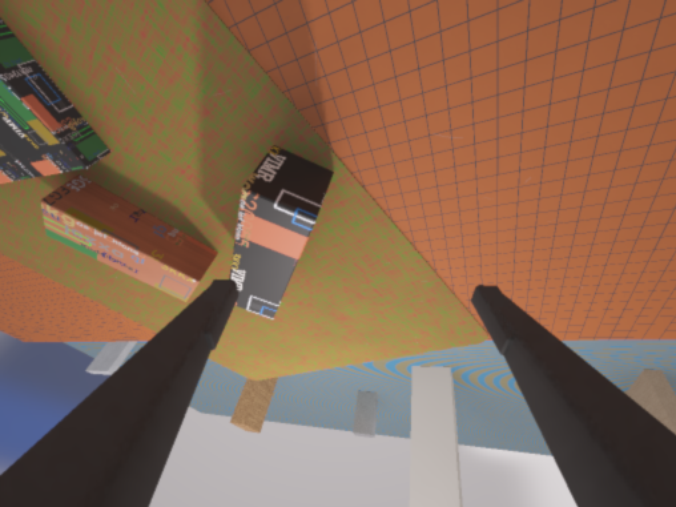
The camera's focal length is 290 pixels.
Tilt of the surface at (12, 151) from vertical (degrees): 90 deg
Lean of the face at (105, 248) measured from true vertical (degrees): 90 deg
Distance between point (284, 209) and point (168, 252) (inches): 5.5 inches
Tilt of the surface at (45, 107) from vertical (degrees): 0 deg
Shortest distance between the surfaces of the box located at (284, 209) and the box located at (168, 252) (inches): 1.1 inches
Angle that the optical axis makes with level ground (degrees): 42 deg
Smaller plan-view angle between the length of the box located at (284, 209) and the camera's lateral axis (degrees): 69 deg
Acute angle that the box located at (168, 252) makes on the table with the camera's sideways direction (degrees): 37 deg
